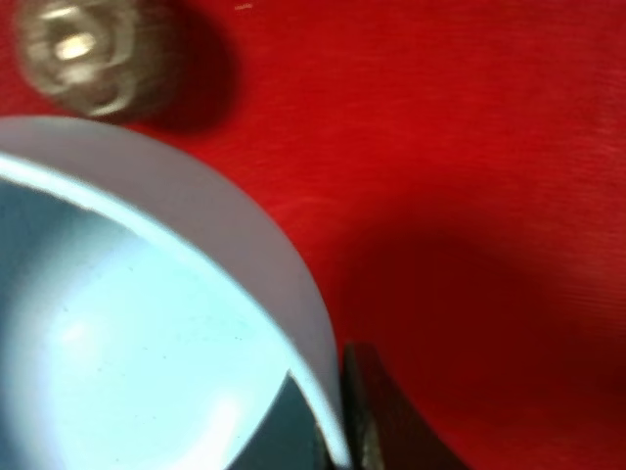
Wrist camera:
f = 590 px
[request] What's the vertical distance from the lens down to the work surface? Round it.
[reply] 26 cm
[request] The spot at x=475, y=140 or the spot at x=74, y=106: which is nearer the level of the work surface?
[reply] The spot at x=475, y=140
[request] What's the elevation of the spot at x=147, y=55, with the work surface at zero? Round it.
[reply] 4 cm
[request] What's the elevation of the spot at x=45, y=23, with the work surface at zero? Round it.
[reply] 5 cm
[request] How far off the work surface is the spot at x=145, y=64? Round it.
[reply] 4 cm
